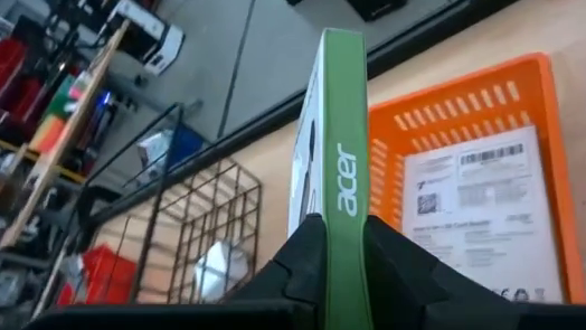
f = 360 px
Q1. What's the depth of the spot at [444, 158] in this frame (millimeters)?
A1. 220

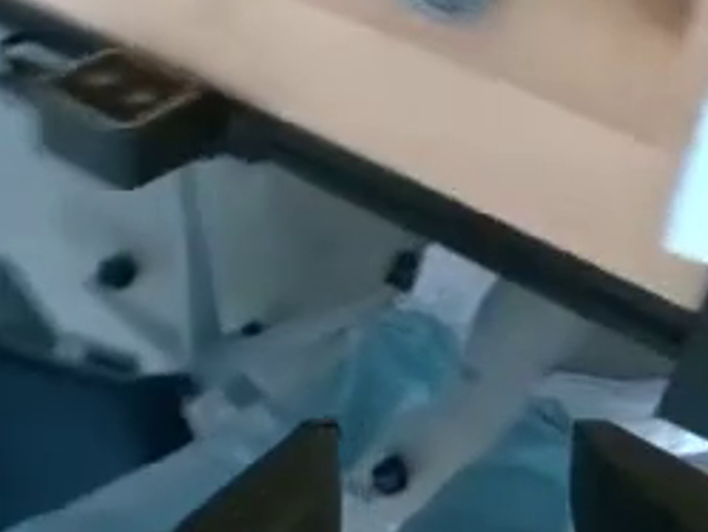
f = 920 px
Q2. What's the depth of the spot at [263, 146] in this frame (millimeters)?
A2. 350

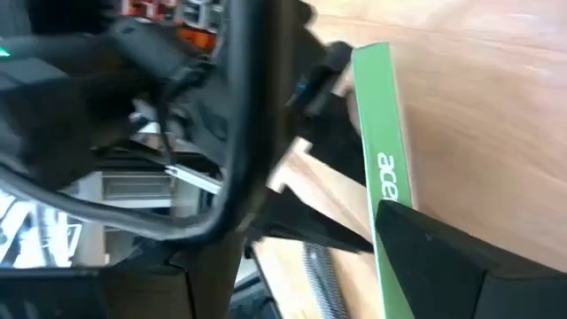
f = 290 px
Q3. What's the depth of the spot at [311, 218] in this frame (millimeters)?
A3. 161

